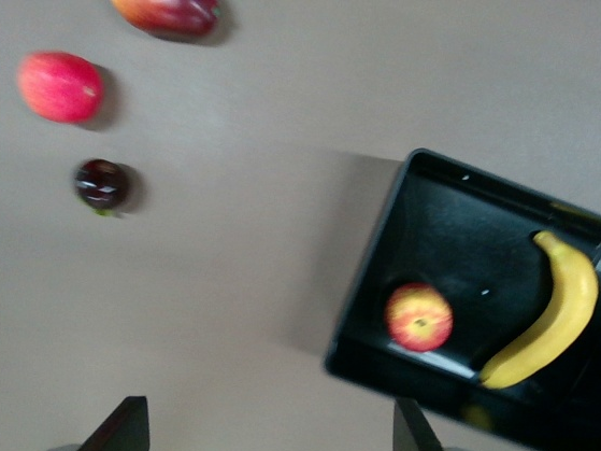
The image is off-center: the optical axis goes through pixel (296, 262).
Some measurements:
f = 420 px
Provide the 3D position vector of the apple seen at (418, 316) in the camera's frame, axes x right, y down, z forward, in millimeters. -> (129, 57, 442)
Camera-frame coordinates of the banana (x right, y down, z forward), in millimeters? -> (295, 57, 451)
